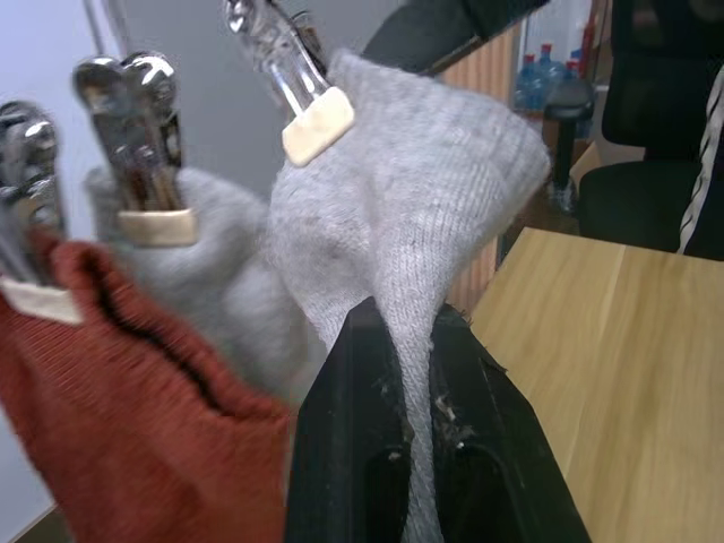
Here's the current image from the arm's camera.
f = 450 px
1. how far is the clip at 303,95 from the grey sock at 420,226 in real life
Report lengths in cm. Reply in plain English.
Looks like 5.2 centimetres.
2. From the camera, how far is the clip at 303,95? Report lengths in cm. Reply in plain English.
Depth: 11.1 centimetres.
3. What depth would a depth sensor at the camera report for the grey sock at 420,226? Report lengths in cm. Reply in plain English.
8.2 centimetres, roughly.
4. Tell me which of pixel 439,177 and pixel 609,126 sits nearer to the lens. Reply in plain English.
Pixel 439,177 sits closer.
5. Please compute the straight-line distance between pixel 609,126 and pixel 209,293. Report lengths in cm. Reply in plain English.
Somewhere around 115.2 centimetres.
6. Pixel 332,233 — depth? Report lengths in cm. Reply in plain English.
Maybe 9.6 centimetres.
